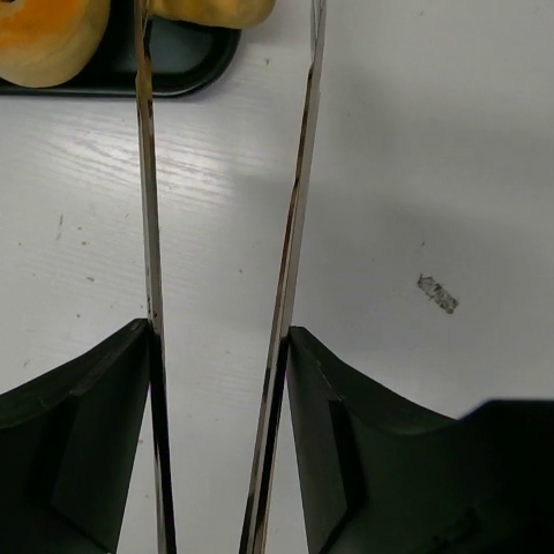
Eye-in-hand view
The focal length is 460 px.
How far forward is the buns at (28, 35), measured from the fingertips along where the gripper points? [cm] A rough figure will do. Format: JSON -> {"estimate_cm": 14}
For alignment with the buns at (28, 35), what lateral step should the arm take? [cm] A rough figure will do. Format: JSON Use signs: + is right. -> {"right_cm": -9}
